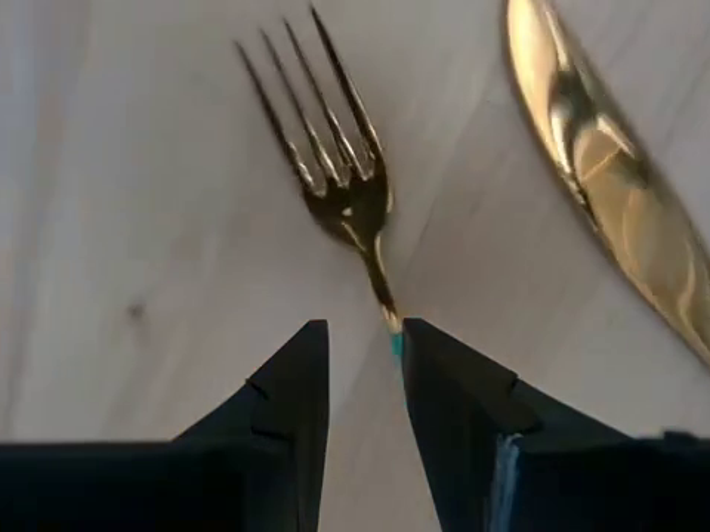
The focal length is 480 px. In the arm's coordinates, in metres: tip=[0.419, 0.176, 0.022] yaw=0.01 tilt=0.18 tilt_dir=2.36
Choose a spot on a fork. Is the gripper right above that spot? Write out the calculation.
Fork: at (329, 163)
Spot straight below the gripper: (369, 315)
Offset right in the image: about -0.011 m
Offset up in the image: about 0.040 m
Image right, in the arm's axes = (cos(yaw), sin(yaw)) = (cos(0.01), sin(0.01)) = (1.000, 0.010)
Image up, in the arm's axes = (-sin(yaw), cos(yaw)) = (-0.010, 1.000)
Move = offset right * image right + offset up * image up = -0.011 * (1.000, 0.010) + 0.040 * (-0.010, 1.000) = (-0.011, 0.040) m
New position = tip + move = (0.419, 0.176) + (-0.011, 0.040) = (0.408, 0.216) m
Distance to move = sqrt((-0.011)^2 + 0.040^2) = 0.041 m
Lined up (within 0.02 m)? 0.041 >= 0.02, so no
